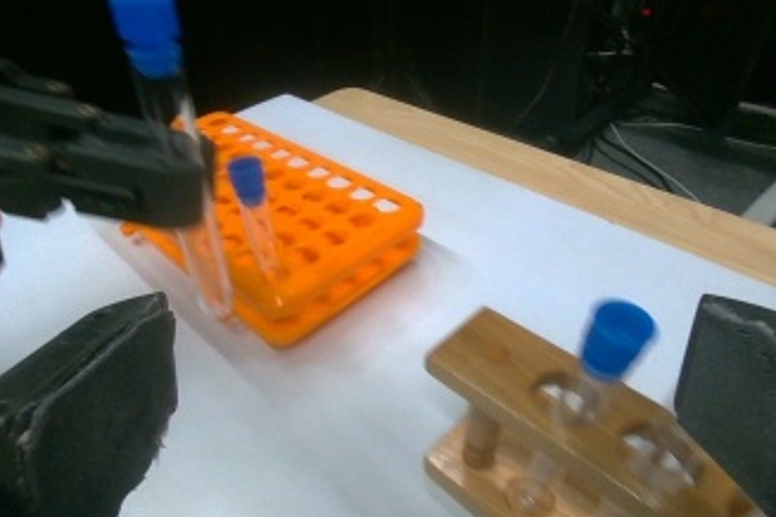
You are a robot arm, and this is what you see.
**Question:** What's the straight distance from the blue cap at (622, 326) over to the blue-capped test tube at (245, 169) (cm)? No need to be exact. Leave out the unit.
**Answer:** 17

**Question:** distance camera the orange rack at (345, 221)
(in cm) No need to be exact. Leave out the unit.
**Answer:** 31

**Question:** What's the end-to-end length of the blue cap at (622, 326) (cm)? No need to be exact. Leave out the unit.
**Answer:** 2

**Question:** Camera distance of the wooden tube rack at (492, 361) (cm)? No need to be exact. Leave out the unit.
**Answer:** 18

